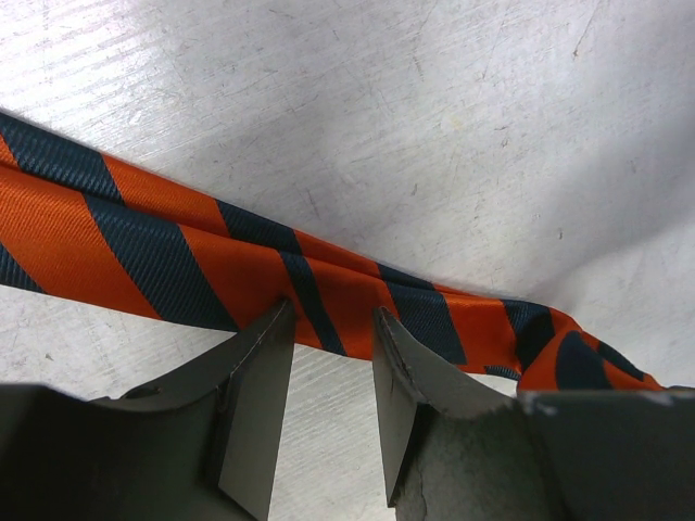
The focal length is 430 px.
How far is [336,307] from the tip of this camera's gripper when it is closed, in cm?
0.4

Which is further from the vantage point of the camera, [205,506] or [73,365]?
[73,365]

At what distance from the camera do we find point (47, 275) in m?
0.121

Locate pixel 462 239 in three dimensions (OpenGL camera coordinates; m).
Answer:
(0.045, 0.010, -0.163)

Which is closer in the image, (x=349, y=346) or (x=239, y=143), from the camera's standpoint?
(x=239, y=143)

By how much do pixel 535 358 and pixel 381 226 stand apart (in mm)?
85

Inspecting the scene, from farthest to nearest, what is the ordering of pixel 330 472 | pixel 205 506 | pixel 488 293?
pixel 330 472, pixel 488 293, pixel 205 506

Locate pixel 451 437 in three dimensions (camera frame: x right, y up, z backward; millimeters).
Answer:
(11, -18, -45)

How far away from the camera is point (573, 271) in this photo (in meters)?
0.188

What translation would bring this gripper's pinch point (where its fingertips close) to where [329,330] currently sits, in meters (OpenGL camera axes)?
(-0.001, -0.007, -0.008)

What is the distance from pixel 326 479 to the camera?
201mm

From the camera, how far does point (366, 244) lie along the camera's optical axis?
0.153 m

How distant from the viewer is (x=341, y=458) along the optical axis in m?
0.198

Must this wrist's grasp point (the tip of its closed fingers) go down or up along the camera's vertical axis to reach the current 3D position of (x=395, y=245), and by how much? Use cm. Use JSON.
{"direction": "up", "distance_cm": 2.4}

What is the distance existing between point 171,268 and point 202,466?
7.9cm

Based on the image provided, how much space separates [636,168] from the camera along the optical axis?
172 mm

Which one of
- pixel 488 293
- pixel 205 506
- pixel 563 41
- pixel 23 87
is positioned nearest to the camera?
pixel 205 506

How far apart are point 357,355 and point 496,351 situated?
63 mm

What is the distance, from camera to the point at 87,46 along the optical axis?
10.6cm

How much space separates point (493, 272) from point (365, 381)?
0.070 m

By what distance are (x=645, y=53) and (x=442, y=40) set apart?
0.265ft

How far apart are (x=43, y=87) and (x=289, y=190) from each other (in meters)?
0.069

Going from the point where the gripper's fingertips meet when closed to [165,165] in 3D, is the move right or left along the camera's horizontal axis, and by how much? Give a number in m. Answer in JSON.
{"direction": "left", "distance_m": 0.047}

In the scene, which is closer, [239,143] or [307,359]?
[239,143]

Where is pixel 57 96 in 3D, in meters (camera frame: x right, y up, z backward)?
(-0.074, 0.044, -0.108)

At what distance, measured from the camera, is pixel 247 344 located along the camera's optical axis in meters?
0.103

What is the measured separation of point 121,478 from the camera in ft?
0.151
